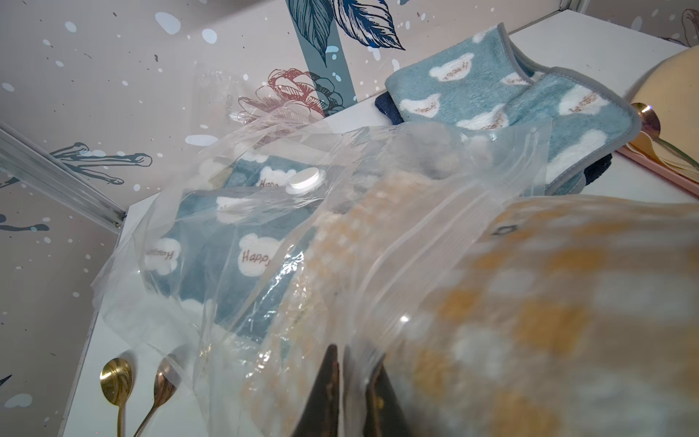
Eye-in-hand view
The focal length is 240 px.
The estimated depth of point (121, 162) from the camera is 52.8 cm.
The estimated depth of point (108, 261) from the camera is 50.3 cm.
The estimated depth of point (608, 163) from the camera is 31.8 cm.
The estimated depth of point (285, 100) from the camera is 56.0 cm.
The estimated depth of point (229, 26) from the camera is 44.7 cm.
